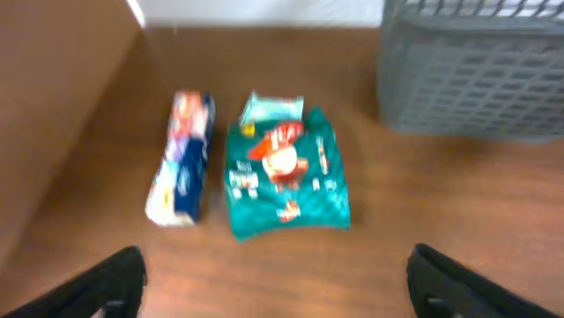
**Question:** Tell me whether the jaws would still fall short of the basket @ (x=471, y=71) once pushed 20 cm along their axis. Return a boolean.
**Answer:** True

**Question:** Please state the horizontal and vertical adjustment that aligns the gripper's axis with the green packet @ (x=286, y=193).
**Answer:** Shift 0.6 cm right and 17.6 cm down.

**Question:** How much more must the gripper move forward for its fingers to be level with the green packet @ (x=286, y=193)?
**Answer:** Roughly 31.5 cm ahead of the tips.

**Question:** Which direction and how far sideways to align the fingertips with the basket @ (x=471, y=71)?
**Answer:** Looks like 25.8 cm right.

